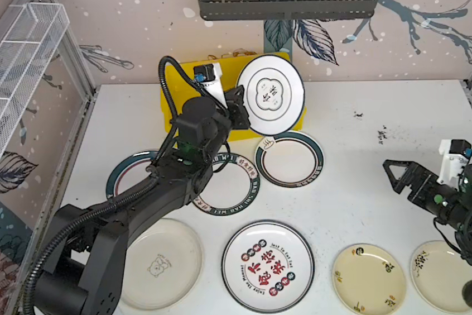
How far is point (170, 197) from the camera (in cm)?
61.3
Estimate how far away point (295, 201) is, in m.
0.993
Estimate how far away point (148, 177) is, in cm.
61.6
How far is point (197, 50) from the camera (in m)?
1.226
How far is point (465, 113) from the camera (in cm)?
118.9
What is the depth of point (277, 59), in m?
0.916
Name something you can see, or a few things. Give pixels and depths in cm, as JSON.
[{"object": "white plate red characters", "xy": [268, 266], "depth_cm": 87.8}]
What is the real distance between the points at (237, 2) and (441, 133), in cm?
66.7
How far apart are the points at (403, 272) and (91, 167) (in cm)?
79.4
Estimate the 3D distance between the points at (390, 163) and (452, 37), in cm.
58.4
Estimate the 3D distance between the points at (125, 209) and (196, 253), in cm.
41.7
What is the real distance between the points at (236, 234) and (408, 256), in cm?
38.4
